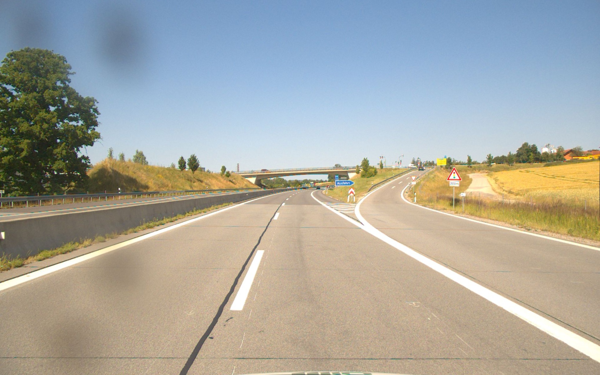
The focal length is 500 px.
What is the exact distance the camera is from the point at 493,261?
422 inches

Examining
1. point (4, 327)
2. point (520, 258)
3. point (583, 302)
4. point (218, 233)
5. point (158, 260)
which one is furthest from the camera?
point (218, 233)

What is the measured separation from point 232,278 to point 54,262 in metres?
3.99

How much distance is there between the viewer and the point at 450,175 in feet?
133

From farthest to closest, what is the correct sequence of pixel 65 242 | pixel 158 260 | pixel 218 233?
pixel 218 233 → pixel 65 242 → pixel 158 260

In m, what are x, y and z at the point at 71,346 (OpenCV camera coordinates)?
(-2.23, 1.47, 4.81)

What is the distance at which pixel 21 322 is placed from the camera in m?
5.64

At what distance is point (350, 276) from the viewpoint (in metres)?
8.74

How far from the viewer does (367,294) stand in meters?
7.33

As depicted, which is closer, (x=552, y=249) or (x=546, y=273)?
(x=546, y=273)

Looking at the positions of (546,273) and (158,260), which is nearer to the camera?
(546,273)

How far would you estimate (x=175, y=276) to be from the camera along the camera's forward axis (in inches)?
332

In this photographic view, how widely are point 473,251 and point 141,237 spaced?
9.14 metres

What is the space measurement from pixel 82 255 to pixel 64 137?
6054cm

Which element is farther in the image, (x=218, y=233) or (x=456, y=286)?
(x=218, y=233)

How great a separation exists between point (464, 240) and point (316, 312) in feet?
31.9

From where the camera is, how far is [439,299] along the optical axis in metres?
7.02

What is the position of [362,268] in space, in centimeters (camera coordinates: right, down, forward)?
(110, 152, 954)

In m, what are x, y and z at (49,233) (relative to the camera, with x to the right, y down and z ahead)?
(-5.82, 1.07, 11.49)

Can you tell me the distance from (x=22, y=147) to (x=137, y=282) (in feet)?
191

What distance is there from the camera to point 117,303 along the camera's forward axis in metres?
6.50

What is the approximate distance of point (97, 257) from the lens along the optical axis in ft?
34.9

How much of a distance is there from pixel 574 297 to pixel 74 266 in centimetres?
848
